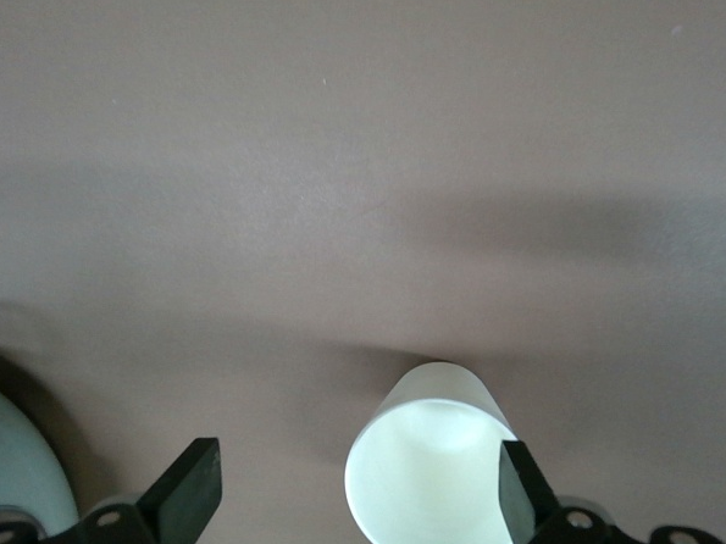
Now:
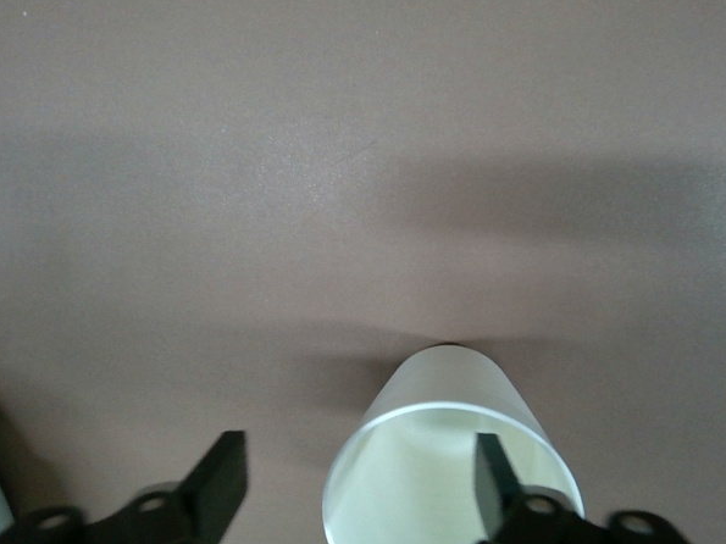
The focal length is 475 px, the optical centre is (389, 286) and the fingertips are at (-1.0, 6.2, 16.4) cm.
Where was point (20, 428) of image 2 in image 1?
[83, 429]
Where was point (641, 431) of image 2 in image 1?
[595, 431]
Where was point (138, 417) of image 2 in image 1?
[183, 415]
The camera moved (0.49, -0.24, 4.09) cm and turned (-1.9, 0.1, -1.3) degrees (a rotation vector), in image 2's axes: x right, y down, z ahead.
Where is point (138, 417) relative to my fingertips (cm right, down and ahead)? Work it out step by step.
In image 1: (183, 415)
Lens distortion: small
Corrected for the turn = (183, 415) rotated by (1.9, -0.1, 1.3) degrees = (181, 394)
Parallax in x = 181 - 138 = 43 px
Pixels from centre = 181 - 389 = -208 px
Depth = (focal length × move right - pixels from centre × move ahead) / parallax = (475 × 0.49 - (-208) × 4.09) / 43 = (232.75 - (-850.72)) / 43 = 1083.47 / 43 = 25.2 cm
Right of the camera ≈ -13.5 cm
Down from the camera ≈ 7.0 cm
Offset = (right, down, depth) - fingertips = (-13.5, 7.0, 25.2) - (-1.0, 6.2, 16.4) = (-12.5, 0.8, 8.8) cm
If I closed now, would that point be between the fingertips? no
